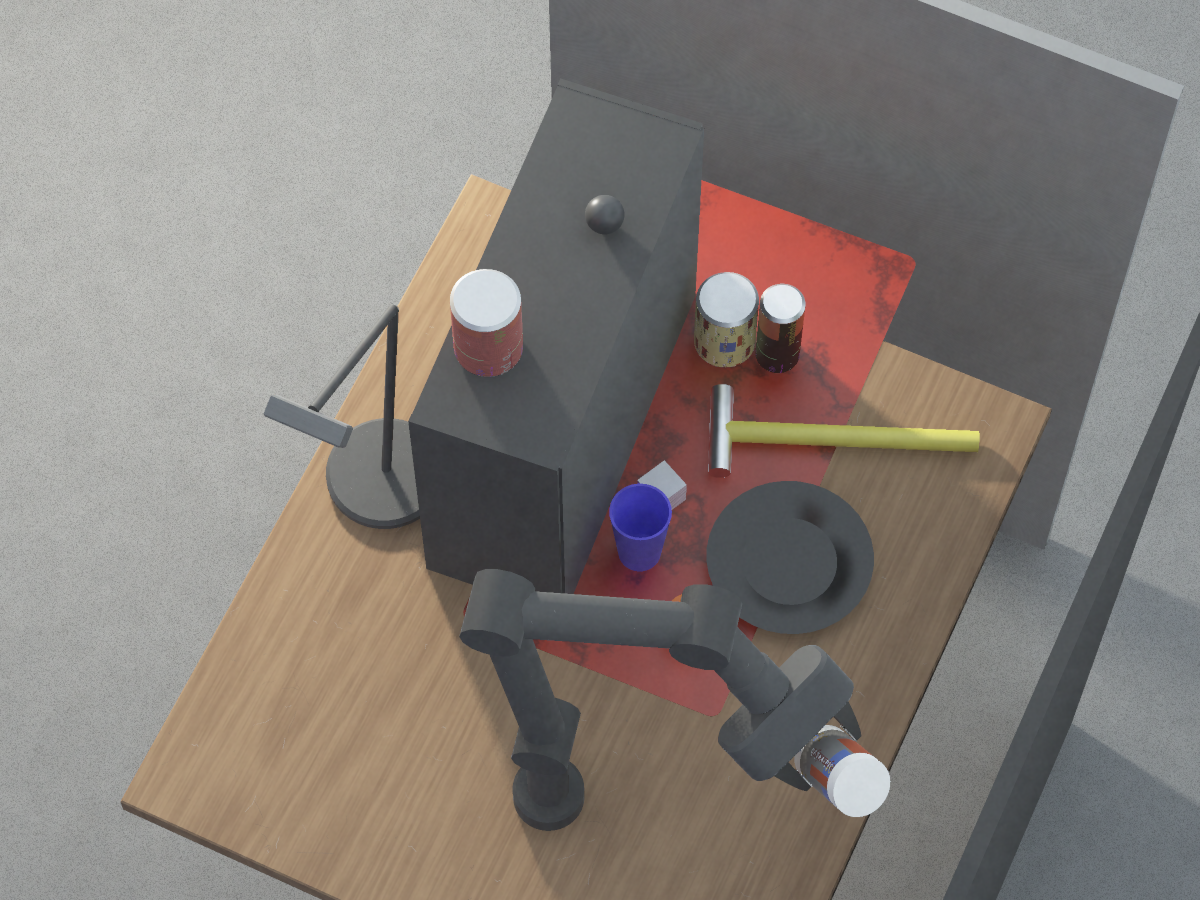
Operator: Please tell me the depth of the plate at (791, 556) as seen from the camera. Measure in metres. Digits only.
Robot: 3.78
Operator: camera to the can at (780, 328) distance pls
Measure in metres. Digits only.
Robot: 3.78
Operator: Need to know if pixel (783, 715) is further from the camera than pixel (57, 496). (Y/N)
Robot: N
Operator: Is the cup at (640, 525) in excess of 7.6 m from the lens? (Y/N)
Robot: N
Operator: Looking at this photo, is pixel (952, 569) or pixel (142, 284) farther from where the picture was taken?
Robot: pixel (142, 284)
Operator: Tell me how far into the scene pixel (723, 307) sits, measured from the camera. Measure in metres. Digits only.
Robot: 3.80
